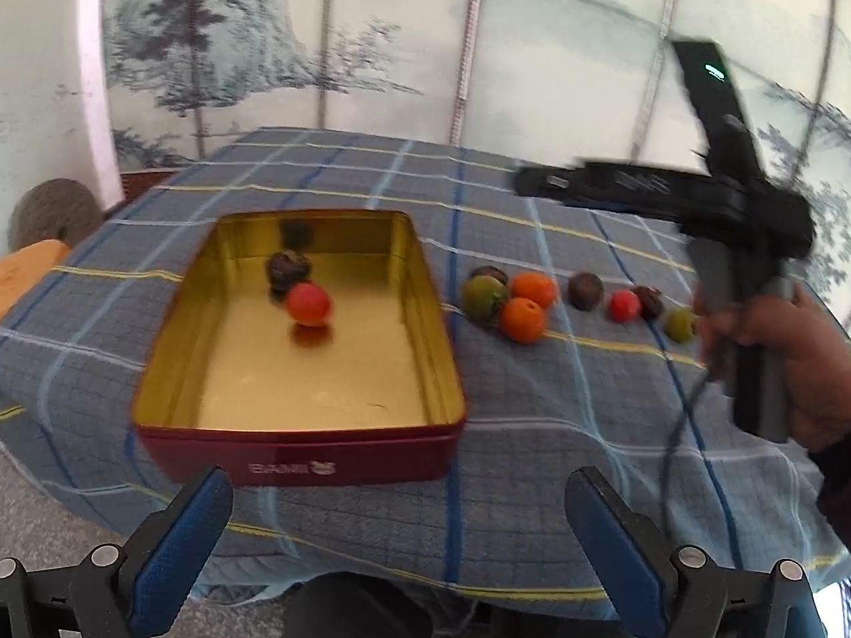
To hold on to the wrinkled dark brown fruit near (586,287) for as long as possible while panning, which way should the camera go, right or left?
Right
If the photo is flipped horizontally, on which side of the wrinkled dark brown fruit near (586,287) would the red fruit near (307,302) appear: left or right?
Right
